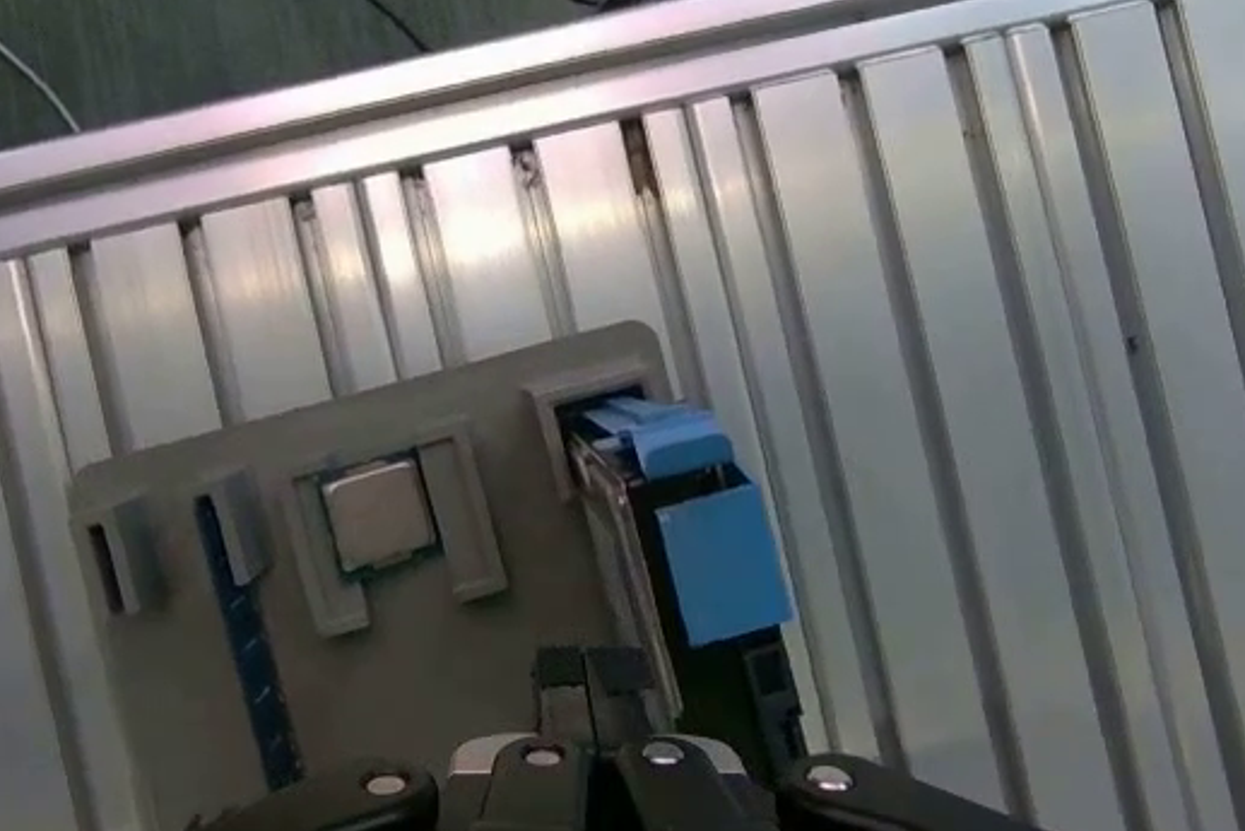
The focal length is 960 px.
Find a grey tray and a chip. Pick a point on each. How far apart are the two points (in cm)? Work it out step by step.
Grey tray: at (157, 726), depth ~ 32.5 cm
Chip: at (374, 519), depth ~ 31.5 cm
Offset in the image plane ~ 10.6 cm
Depth offset = 32.5 - 31.5 = 1.0 cm
Straight-line distance = sqrt(offset in the image plane**2 + depth offset**2) = sqrt(10.6**2 + 1.0**2) = 10.6 cm
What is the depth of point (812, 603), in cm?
33.7
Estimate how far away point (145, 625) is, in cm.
32.4
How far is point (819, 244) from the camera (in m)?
0.340
